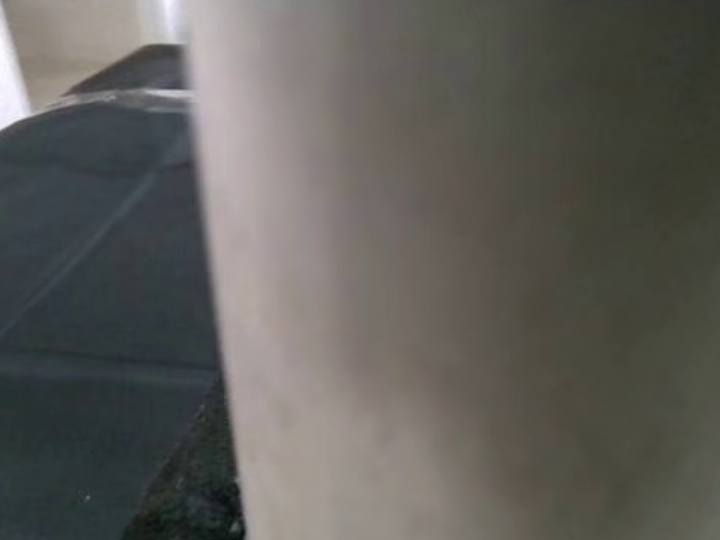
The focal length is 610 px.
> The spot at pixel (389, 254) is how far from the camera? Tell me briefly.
4.9 cm or so.
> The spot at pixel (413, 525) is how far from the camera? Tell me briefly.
I'd say 5.9 cm.
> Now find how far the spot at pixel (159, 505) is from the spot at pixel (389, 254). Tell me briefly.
Somewhere around 3.8 cm.
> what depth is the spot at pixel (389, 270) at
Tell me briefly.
I'd say 5.0 cm.
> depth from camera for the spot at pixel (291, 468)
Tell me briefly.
Maybe 6.0 cm.
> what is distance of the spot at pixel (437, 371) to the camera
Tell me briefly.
It's about 5.2 cm away.
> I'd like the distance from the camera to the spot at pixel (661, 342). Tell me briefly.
Somewhere near 4.8 cm.
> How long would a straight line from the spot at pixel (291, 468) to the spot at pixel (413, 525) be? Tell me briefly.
Approximately 1.3 cm.
